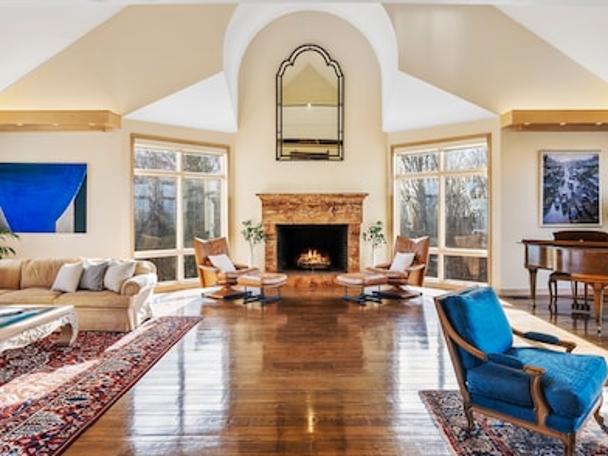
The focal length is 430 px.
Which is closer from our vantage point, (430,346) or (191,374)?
(191,374)

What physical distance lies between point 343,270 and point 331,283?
1.68ft

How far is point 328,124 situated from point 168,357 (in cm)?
565

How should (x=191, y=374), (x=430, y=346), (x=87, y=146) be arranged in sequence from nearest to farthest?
(x=191, y=374) → (x=430, y=346) → (x=87, y=146)

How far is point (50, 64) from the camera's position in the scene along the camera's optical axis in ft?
21.9

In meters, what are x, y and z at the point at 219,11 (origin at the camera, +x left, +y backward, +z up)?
(1.34, -6.58, 3.45)

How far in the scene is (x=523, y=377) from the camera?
2.58 meters

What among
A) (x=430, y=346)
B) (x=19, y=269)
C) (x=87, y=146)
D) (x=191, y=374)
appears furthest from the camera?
(x=87, y=146)

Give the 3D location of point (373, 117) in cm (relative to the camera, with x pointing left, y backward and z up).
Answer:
(-141, -852, 228)

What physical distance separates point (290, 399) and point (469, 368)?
1.39 meters

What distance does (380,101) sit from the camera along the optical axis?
27.9 ft

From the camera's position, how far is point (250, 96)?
332 inches

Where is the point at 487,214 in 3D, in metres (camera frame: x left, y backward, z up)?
(-3.26, -7.46, 0.25)

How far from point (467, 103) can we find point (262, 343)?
16.8ft

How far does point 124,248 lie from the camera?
7.23m

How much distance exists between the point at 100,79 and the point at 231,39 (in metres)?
2.27

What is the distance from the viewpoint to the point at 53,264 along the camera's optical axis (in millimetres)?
5815

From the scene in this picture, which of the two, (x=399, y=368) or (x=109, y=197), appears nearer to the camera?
(x=399, y=368)

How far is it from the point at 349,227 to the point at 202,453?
6133 mm

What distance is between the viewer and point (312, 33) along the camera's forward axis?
845 centimetres

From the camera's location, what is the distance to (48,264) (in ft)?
19.1

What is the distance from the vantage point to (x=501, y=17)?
6.59 meters

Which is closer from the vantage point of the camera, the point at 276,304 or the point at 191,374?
the point at 191,374
